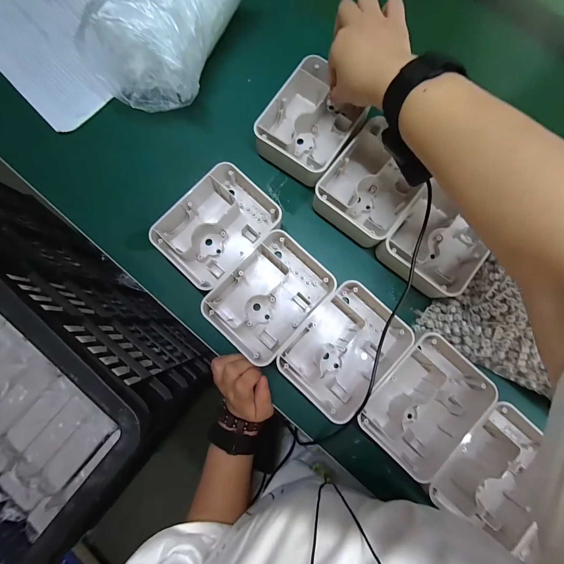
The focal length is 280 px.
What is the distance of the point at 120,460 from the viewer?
234 millimetres

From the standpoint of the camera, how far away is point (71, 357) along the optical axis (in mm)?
245

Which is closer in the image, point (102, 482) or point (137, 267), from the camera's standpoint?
point (102, 482)

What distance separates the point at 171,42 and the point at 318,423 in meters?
0.450

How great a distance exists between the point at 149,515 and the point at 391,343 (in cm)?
108.4

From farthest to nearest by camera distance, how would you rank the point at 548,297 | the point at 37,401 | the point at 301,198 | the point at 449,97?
1. the point at 37,401
2. the point at 301,198
3. the point at 449,97
4. the point at 548,297

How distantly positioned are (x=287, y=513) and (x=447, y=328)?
24.0cm

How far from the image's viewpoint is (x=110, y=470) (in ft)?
0.764

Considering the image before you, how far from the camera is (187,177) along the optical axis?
382mm

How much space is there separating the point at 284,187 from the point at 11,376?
502mm

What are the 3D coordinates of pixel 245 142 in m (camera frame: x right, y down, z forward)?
(-0.049, -0.189, 0.379)

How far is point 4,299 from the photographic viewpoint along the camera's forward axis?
25.3cm

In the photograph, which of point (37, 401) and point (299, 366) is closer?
point (299, 366)

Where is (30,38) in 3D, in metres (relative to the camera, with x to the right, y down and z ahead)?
(-0.342, -0.332, 0.381)

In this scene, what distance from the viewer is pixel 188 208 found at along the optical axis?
327 millimetres

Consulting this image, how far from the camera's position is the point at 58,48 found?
383mm

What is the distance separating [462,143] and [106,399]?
34.4 centimetres

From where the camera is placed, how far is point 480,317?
293 millimetres

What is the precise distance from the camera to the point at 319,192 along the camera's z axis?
1.033 ft

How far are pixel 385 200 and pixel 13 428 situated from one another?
25.36 inches

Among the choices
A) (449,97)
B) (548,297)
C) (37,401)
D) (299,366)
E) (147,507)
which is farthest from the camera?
(147,507)

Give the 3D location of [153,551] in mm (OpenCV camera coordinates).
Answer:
(-119, 250, 259)

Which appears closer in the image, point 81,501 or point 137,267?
point 81,501
